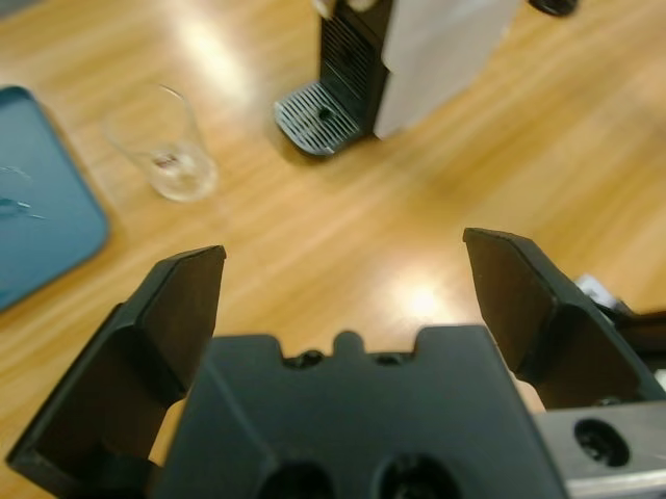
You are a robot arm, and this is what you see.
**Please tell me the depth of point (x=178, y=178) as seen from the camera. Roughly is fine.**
Roughly 29 centimetres.

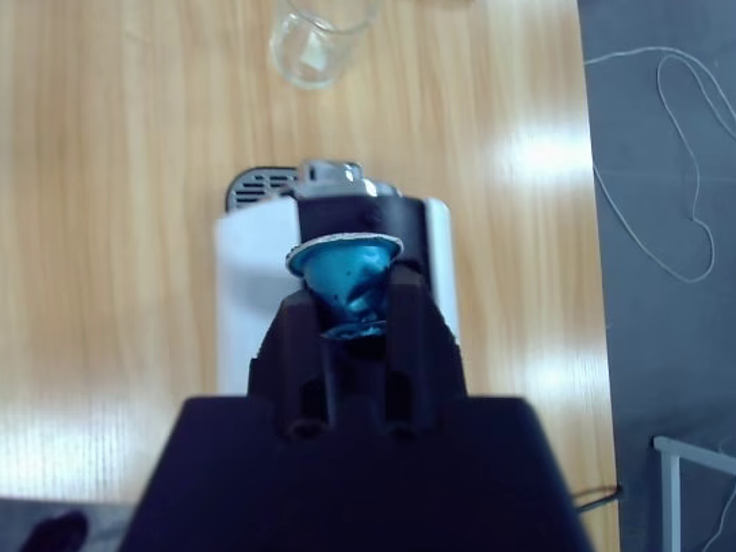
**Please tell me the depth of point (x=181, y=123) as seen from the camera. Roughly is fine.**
Roughly 33 centimetres.

